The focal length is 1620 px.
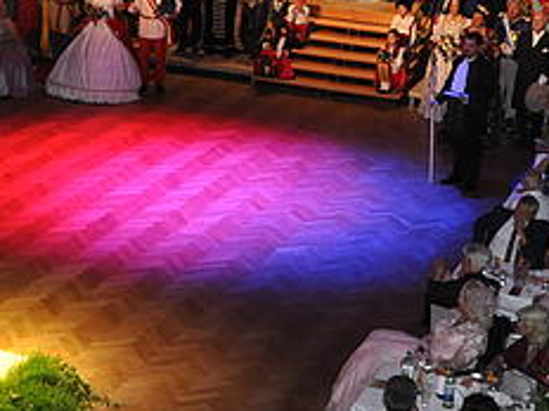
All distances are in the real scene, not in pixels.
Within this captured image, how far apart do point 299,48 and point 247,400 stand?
8628 mm

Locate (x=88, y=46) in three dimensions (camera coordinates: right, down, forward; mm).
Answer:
(-1961, -1684, 16939)

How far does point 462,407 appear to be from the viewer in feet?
26.3

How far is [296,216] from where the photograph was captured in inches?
542

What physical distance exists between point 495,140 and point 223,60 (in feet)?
12.8

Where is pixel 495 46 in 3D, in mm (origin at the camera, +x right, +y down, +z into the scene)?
(1956, -1417, 14391)

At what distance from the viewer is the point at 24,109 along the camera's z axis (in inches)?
655

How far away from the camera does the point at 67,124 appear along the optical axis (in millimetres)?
16218

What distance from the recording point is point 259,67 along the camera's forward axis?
18.0 m

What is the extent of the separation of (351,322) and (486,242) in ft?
4.27

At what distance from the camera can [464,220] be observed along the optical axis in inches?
542

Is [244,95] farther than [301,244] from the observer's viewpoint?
Yes

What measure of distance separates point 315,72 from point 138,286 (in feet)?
21.8

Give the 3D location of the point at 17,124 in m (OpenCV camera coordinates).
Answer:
(-2.58, -0.82, 16.11)

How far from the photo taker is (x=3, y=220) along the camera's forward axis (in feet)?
43.5

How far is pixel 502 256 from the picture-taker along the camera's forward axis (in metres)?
10.7

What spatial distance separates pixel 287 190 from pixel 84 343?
395 cm

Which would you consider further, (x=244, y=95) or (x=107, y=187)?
(x=244, y=95)

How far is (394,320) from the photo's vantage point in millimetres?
11520

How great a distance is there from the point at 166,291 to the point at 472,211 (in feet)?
10.8
